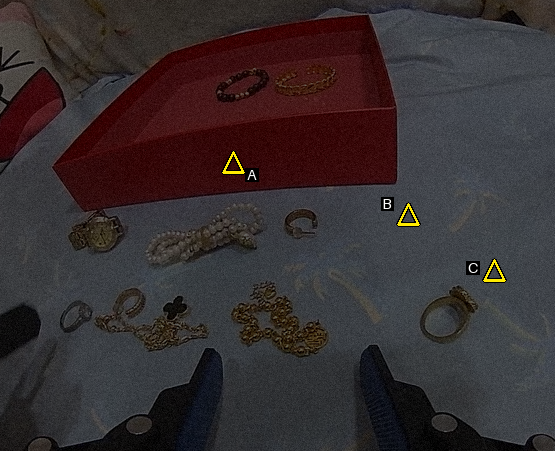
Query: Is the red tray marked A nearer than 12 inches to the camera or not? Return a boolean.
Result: True
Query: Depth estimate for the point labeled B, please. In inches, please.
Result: 6.9
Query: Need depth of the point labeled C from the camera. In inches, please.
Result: 5.4
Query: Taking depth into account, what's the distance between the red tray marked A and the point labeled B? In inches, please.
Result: 4.0
